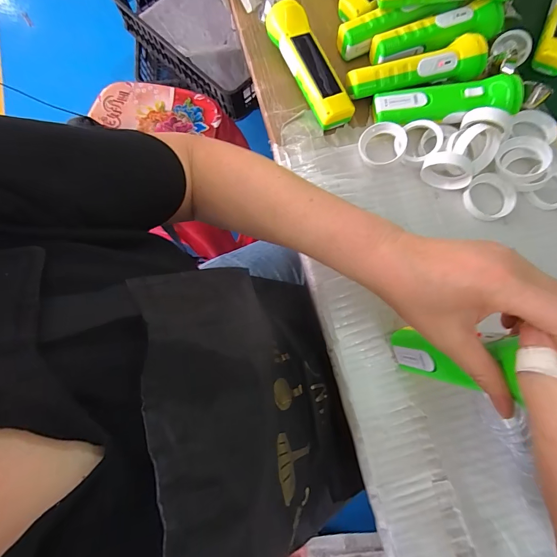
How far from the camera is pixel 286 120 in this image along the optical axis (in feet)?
1.357

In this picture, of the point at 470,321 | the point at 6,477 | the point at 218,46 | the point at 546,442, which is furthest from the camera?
the point at 218,46

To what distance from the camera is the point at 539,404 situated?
0.186 meters

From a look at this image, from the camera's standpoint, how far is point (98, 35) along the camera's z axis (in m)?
1.353

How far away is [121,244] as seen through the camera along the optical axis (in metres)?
0.223

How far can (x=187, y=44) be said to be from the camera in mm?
1054

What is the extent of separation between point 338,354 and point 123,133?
11.12 inches

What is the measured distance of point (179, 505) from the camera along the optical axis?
0.160 m

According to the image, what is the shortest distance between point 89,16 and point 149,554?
1.727 metres

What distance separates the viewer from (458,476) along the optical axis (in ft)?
1.123

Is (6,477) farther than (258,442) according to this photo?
No

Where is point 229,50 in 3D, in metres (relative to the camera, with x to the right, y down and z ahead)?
(-0.144, -0.687, 1.012)

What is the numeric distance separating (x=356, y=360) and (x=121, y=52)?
1.636 meters

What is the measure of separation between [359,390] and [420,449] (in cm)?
7.6

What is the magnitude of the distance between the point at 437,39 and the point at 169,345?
44.0 centimetres

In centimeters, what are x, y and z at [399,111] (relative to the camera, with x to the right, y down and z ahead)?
(13.9, -19.0, 38.0)

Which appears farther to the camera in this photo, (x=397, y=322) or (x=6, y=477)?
(x=397, y=322)

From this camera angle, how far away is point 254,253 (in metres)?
0.564

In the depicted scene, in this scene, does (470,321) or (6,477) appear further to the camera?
(470,321)

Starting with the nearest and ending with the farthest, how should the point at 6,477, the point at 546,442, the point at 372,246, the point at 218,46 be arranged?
1. the point at 6,477
2. the point at 546,442
3. the point at 372,246
4. the point at 218,46

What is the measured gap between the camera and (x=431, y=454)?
34.7 cm

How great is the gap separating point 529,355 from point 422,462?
0.658 ft

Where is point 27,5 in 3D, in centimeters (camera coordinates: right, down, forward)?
(-92.0, -101.1, 125.7)
